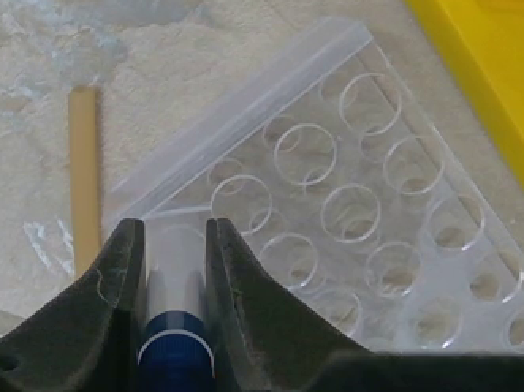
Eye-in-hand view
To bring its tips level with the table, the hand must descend 45 mm.
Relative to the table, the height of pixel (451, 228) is 0 mm.
